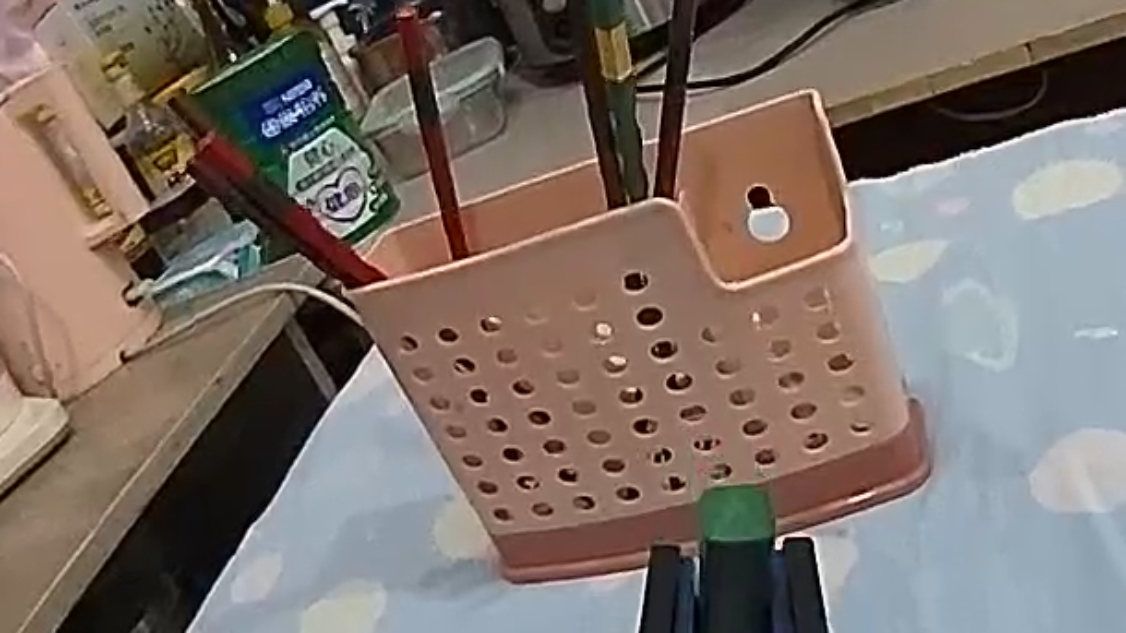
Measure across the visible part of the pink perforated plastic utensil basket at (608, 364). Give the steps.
Physical size ≈ 18.1 cm
Edge pixels: (428, 429), (873, 286)
Apparent size = √((873 − 428)² + (429 − 286)²) = 467 px
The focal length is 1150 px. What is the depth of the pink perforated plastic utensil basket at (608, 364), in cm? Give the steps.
Distance = focal length × physical size ÷ apparent size = 1150 × 18.1 ÷ 467 = 44.6 cm
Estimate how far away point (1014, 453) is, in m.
0.421
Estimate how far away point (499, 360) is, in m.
0.415
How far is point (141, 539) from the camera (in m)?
0.771
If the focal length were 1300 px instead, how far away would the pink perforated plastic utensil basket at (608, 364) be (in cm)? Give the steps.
Distance = focal length × physical size ÷ apparent size = 1300 × 18.1 ÷ 467 = 50.4 cm
